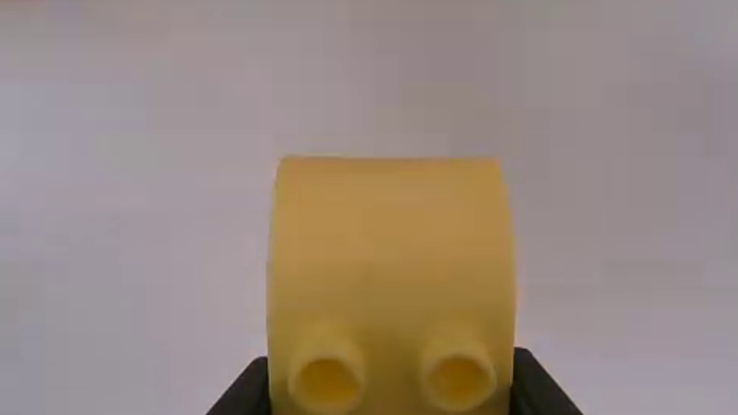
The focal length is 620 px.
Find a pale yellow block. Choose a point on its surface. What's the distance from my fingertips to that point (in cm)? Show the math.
Where the fingertips would meet: at (390, 388), depth: about 9.5 cm
Pale yellow block: at (393, 257), depth: about 7.8 cm
Forward = object depth - fingertip depth = 7.8 - 9.5 = -1.7 cm
Right of the fingertips: about 0.0 cm
Down from the fingertips: about -2.3 cm
Straight-line distance = sqrt(forward^2 + right^2 + down^2) = sqrt((-1.7)^2 + 0.0^2 + (-2.3)^2) = 2.9 cm
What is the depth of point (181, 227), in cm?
18.1
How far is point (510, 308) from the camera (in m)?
0.078
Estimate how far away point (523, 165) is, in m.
0.177
